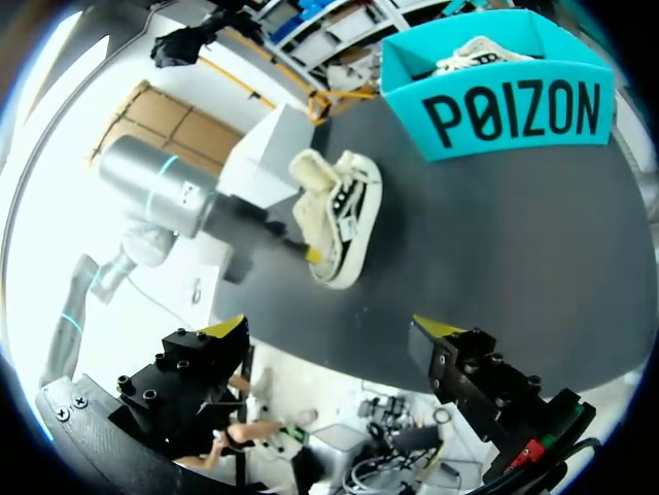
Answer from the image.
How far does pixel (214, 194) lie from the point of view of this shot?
Maybe 0.251 m.

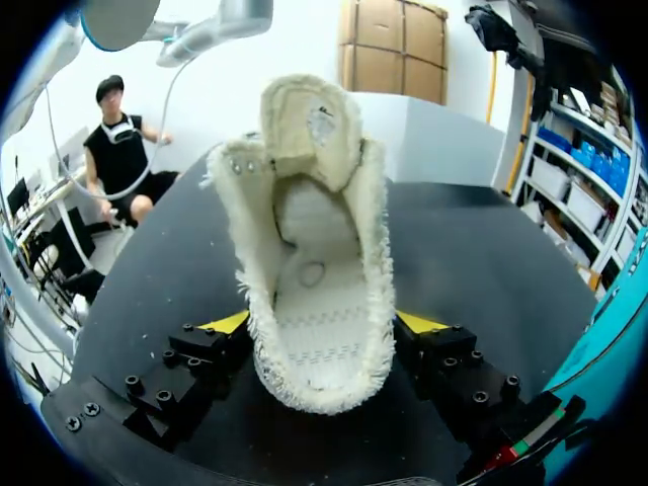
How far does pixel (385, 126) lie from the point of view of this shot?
Maybe 0.317 m.

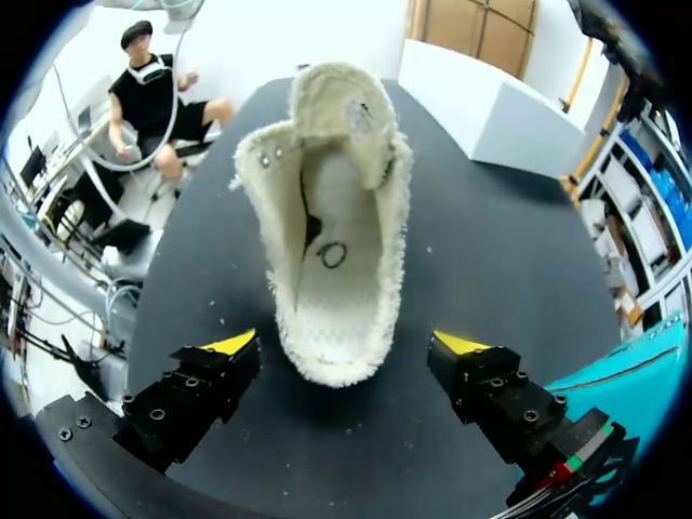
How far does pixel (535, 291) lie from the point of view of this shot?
Maybe 0.181 m.

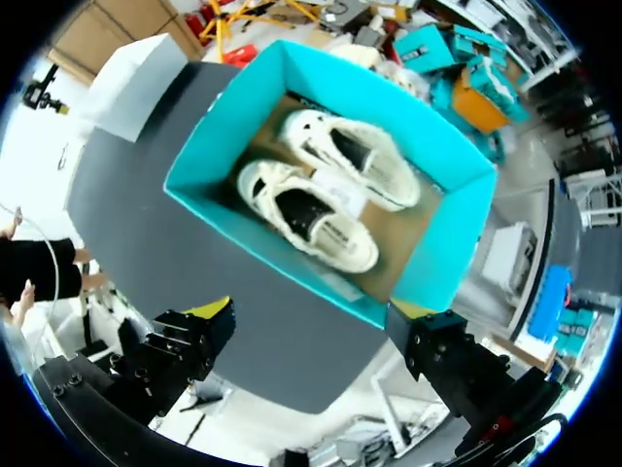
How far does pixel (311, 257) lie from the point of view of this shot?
Maybe 0.319 m.

